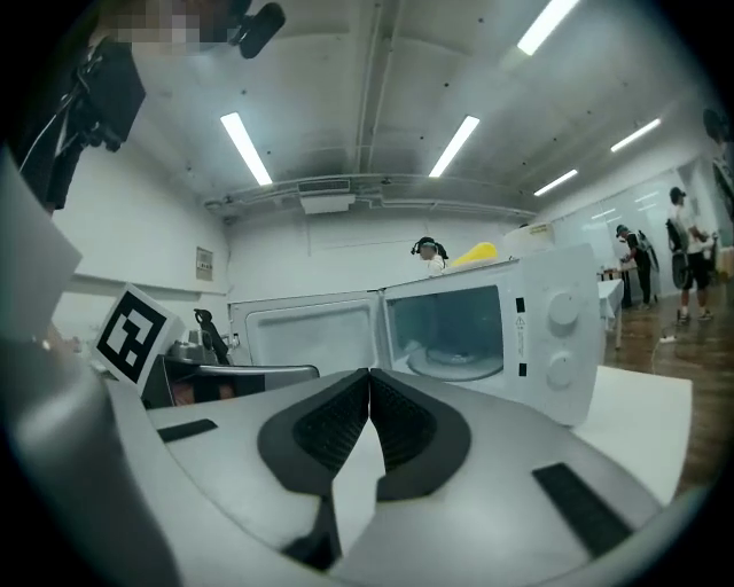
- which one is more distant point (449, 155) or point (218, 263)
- point (218, 263)
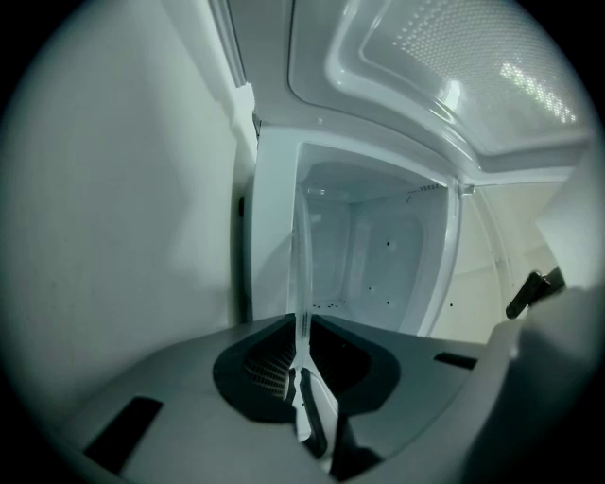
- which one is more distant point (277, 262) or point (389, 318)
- point (389, 318)
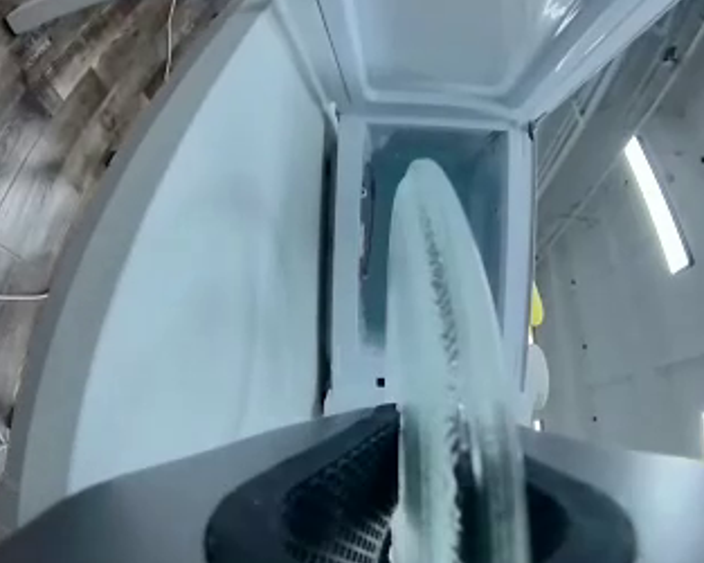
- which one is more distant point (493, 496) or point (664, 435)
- point (664, 435)
